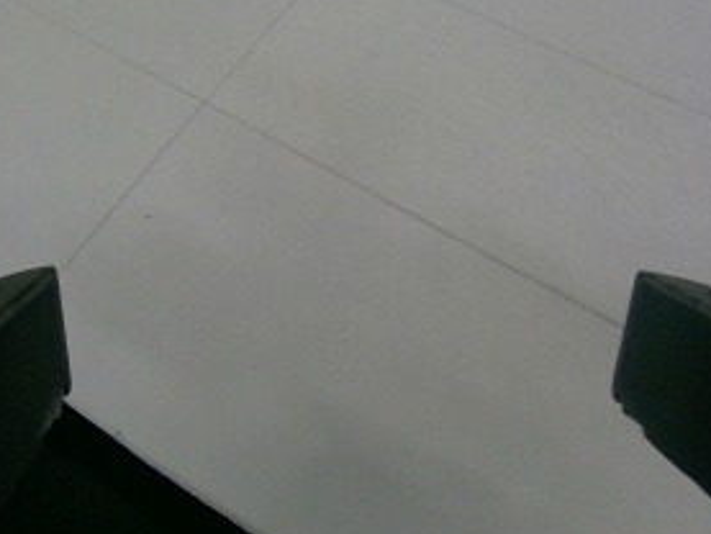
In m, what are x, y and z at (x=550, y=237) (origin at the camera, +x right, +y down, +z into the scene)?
(0.064, -0.010, 0.193)

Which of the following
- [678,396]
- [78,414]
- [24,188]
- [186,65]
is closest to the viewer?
[678,396]

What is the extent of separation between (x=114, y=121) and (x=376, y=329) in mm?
120

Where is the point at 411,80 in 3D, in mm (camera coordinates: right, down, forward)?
(21, -70, 212)

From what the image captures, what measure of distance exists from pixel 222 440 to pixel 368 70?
142 mm

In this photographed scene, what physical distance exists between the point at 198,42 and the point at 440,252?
0.123 metres

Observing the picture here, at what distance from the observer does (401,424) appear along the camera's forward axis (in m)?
0.165

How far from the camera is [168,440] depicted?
156 mm

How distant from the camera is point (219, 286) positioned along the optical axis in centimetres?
17.4

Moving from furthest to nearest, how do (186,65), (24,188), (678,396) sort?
(186,65)
(24,188)
(678,396)

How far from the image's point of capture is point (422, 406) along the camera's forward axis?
0.168 metres

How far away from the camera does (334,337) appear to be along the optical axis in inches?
6.78

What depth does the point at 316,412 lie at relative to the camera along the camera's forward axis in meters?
0.163

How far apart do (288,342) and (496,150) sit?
10.1cm

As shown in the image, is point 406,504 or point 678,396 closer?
point 678,396

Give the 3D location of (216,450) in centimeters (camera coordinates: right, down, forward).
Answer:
(-4.0, 5.3, 15.6)

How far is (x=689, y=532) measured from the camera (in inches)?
6.43

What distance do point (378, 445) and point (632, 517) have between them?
71 millimetres

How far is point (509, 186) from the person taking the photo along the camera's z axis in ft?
0.653

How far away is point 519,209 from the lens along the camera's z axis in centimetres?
19.6

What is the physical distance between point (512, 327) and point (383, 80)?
10.1 centimetres

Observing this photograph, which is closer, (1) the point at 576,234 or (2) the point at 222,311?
(2) the point at 222,311

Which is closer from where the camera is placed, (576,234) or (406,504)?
(406,504)
